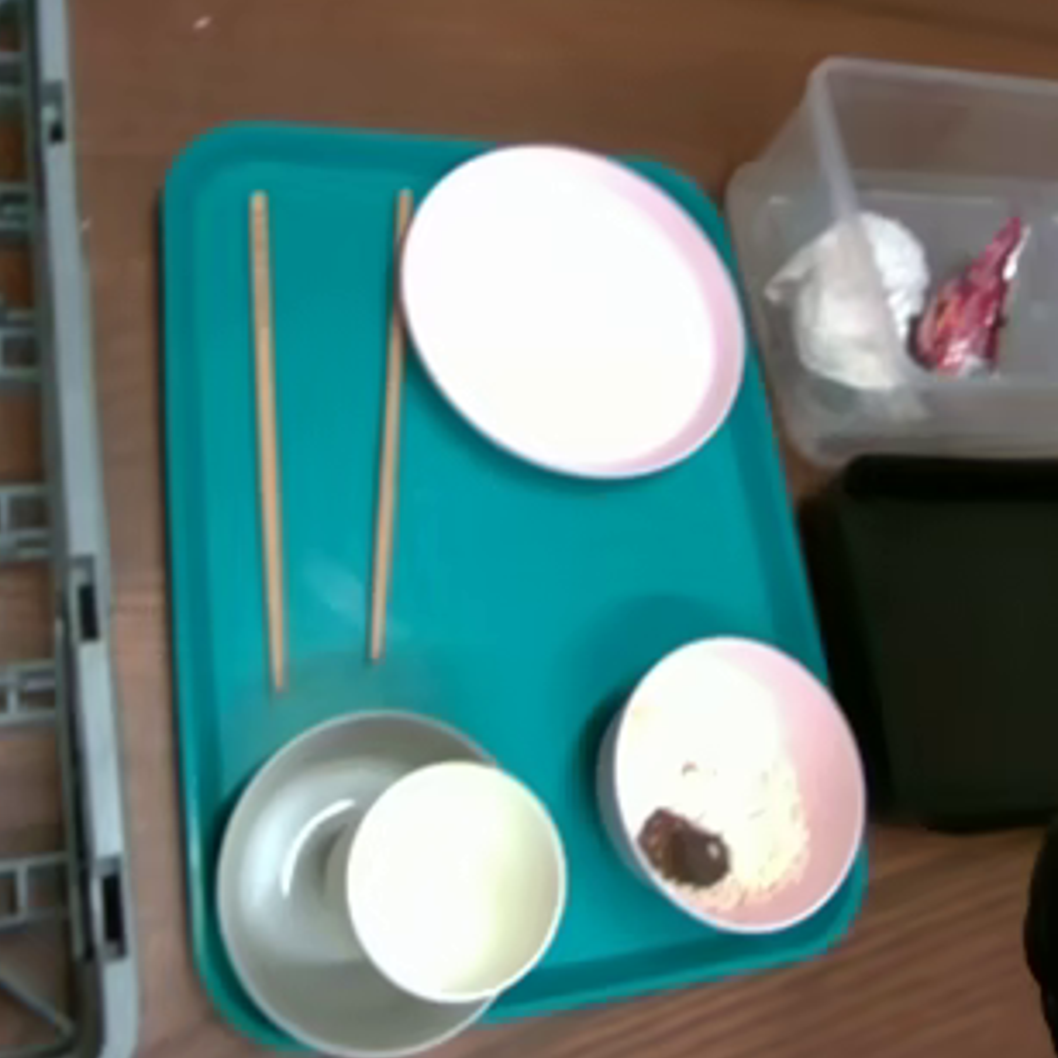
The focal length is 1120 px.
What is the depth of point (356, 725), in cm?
42.7
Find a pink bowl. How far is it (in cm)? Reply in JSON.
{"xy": [684, 694], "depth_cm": 51.2}
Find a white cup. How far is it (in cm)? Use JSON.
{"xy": [446, 863], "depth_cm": 37.7}
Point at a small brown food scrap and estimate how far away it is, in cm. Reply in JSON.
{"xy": [684, 849], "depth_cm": 47.7}
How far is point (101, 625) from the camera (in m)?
0.359
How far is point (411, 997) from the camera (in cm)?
42.1
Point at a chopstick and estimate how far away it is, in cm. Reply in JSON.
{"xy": [394, 387], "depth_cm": 53.3}
